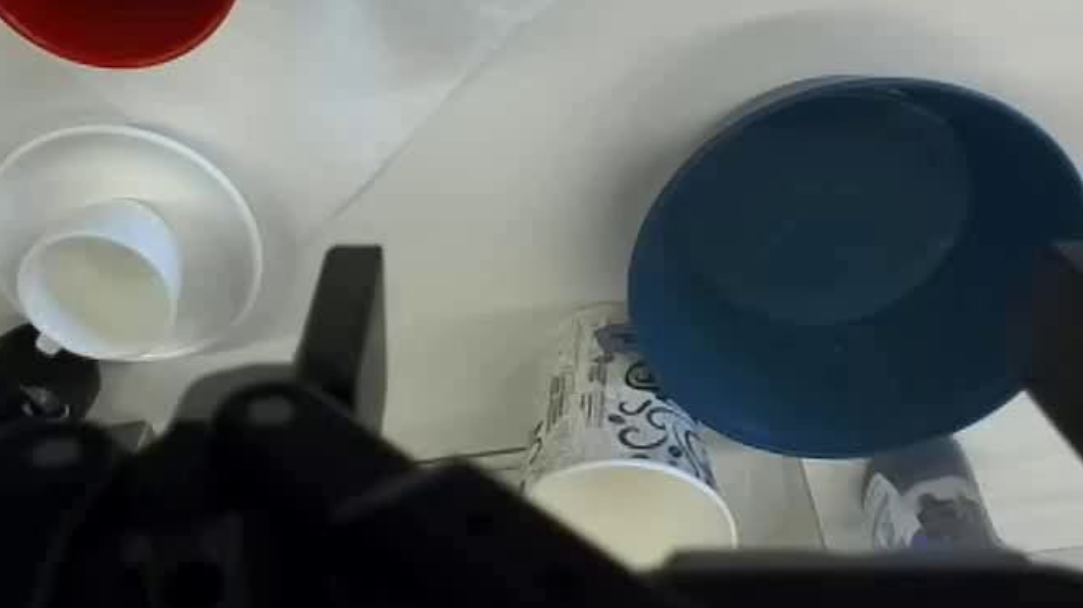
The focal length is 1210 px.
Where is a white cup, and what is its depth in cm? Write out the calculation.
Position in the image: (96, 281)
Opposite edges: (92, 206), (105, 358)
Apparent size = √((105 - 92)² + (358 - 206)²) = 153 px
Real size ≈ 6.6 cm
Distance = focal length · real size / apparent size = 1210 · 6.6 / 153 = 52.2 cm
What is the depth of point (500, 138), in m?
0.509
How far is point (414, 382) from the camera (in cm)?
57.3
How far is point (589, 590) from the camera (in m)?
0.084
